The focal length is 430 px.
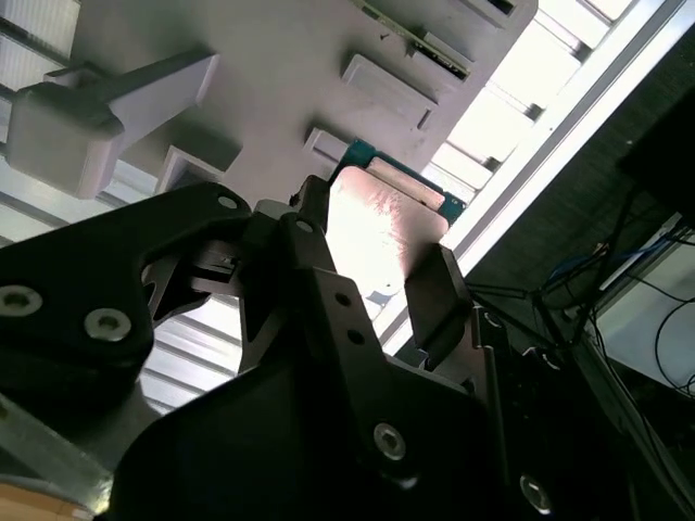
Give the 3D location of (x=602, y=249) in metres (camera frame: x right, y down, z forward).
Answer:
(0.732, -0.023, 1.221)

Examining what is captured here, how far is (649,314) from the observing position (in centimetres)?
121.5

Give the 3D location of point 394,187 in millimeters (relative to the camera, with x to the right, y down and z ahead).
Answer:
(16, -23, 143)

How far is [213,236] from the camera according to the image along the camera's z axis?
0.334ft

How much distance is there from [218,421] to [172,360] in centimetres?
36.5

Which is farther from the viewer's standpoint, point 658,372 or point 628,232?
point 658,372

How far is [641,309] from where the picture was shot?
120.7 cm

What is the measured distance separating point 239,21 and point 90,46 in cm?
9.0

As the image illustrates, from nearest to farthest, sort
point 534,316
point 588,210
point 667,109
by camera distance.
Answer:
point 667,109 < point 588,210 < point 534,316

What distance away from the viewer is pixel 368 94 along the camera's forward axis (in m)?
0.246

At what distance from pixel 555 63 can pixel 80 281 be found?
10.65 inches

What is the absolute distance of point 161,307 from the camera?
0.101 meters

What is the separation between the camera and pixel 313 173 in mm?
284

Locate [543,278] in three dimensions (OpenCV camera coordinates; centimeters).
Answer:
(61.1, 6.6, 132.5)

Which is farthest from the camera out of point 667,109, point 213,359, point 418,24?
point 667,109

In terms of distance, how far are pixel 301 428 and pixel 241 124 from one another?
23.5 centimetres

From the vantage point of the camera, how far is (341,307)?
0.282 ft

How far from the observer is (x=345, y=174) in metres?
0.140

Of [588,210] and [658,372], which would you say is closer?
[588,210]

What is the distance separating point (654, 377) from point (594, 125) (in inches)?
57.20

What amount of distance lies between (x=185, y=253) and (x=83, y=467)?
53 mm

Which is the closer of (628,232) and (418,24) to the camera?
(418,24)

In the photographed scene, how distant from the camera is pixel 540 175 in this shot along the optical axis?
11.22 inches
